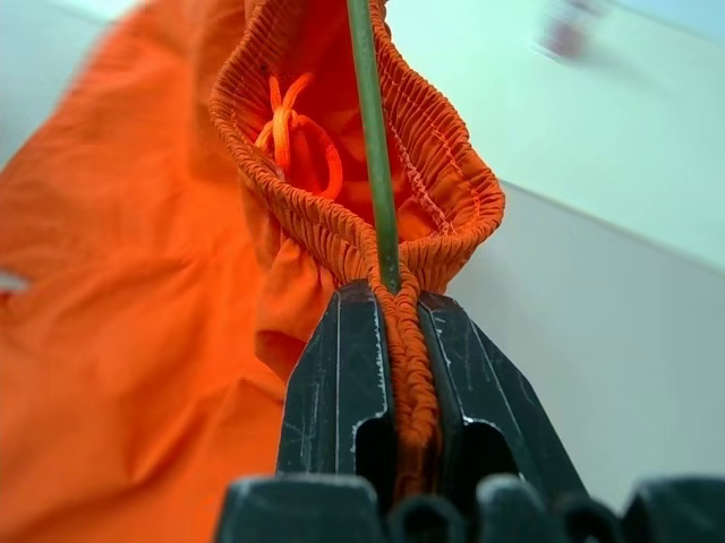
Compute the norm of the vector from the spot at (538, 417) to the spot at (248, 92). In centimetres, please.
13.7 cm.

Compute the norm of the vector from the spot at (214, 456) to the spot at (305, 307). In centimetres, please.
12.3 cm.

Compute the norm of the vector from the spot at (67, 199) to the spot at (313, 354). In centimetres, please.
26.8 cm.

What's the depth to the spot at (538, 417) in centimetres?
6.0 cm.

